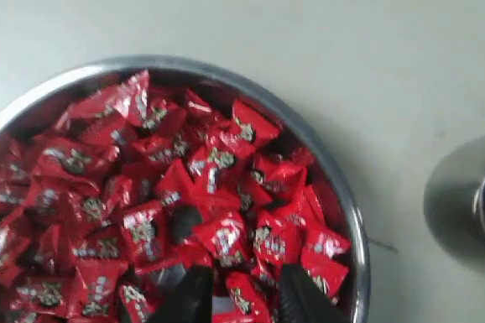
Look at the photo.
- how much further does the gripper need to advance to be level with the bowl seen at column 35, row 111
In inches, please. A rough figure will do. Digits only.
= 5
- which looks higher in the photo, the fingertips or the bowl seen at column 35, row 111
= the bowl seen at column 35, row 111
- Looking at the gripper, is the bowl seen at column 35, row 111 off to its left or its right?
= left
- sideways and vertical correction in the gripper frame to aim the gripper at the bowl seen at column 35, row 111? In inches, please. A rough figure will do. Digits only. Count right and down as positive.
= [-5, -1]
